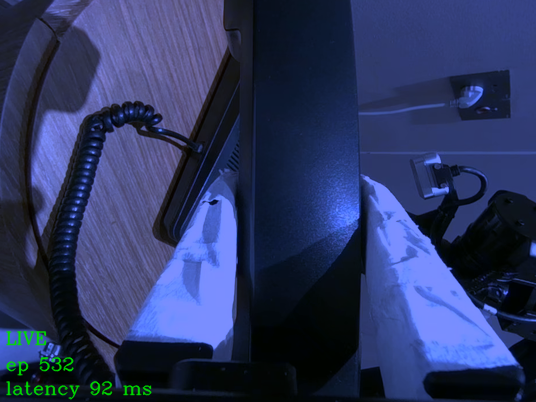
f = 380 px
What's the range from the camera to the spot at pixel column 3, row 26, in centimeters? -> 26.0 centimetres
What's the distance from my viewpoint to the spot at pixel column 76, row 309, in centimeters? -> 23.6 centimetres
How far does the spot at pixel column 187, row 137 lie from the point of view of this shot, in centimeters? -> 32.0 centimetres
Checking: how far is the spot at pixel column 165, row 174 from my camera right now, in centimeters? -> 32.1 centimetres
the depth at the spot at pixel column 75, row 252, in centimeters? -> 25.4 centimetres
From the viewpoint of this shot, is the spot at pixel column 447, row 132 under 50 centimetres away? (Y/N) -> N
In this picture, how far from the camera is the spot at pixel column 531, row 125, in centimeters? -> 79.9 centimetres
